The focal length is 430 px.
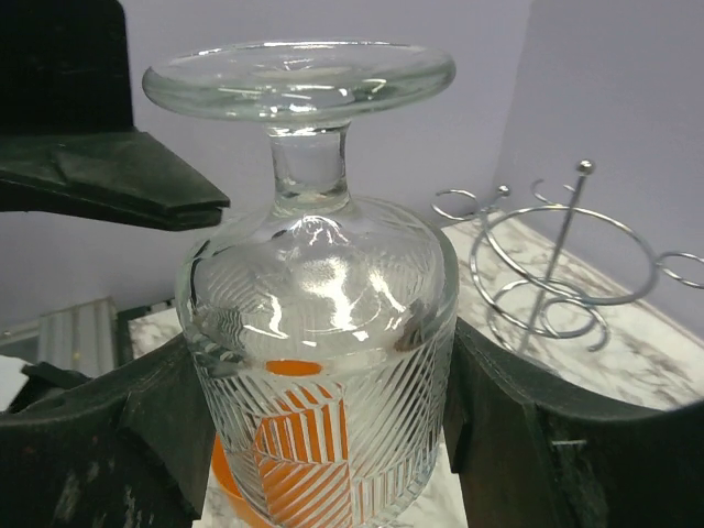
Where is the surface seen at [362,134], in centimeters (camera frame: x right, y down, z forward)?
(1.1, -21.4, 69.7)

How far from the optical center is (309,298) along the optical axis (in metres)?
0.08

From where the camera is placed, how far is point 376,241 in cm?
8.6

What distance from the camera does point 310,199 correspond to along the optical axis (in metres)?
0.08

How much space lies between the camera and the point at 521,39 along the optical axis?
73.6 centimetres

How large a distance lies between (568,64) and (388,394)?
764mm

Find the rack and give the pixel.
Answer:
(561, 264)

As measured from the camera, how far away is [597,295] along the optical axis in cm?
67.9

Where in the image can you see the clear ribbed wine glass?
(319, 330)

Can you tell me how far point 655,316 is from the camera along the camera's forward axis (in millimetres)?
643

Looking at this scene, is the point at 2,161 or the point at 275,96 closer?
the point at 275,96

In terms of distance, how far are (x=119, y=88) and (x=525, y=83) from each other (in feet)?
2.54

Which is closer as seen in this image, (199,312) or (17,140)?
(199,312)

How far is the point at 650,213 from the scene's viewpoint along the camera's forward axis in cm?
62.7

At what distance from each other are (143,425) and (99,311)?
2.101 feet

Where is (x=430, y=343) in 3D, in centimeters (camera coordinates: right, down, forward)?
(1.5, 1.5, 8.6)

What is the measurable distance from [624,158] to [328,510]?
0.71 m

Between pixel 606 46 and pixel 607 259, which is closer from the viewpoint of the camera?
pixel 606 46

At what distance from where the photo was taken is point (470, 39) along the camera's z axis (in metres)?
0.69
